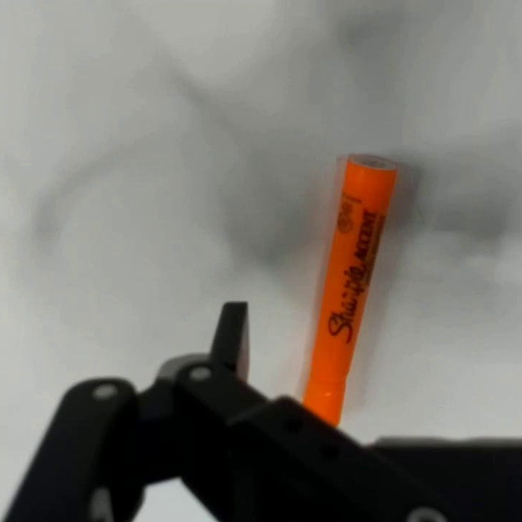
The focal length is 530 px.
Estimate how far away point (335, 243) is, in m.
0.194
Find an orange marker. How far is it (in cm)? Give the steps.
Pixel: (368, 171)
Opposite edges: (324, 285), (367, 293)
Span in pixels = sqrt((367 - 324)^2 + (293 - 285)^2) = 44 px
Physical span: about 1.6 cm
Depth = focal length * physical span / span in pixels = 530 * 1.6 / 44 = 19.3 cm
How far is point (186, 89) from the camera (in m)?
0.189
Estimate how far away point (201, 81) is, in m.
0.188
